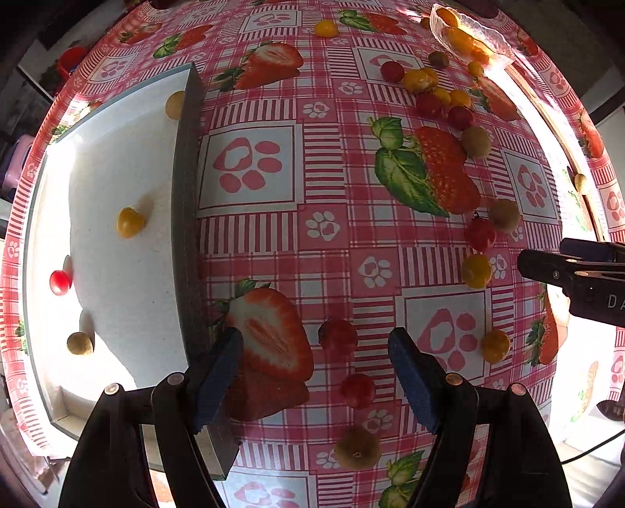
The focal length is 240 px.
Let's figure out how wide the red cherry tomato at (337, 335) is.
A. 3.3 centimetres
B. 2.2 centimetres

B

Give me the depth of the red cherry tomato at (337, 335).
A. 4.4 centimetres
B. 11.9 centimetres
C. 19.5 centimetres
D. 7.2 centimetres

B

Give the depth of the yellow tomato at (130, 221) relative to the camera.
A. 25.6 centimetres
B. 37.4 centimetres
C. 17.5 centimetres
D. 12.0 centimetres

D

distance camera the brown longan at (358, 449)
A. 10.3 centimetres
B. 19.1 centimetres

A

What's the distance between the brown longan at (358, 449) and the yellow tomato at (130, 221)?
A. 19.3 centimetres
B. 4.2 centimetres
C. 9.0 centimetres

A

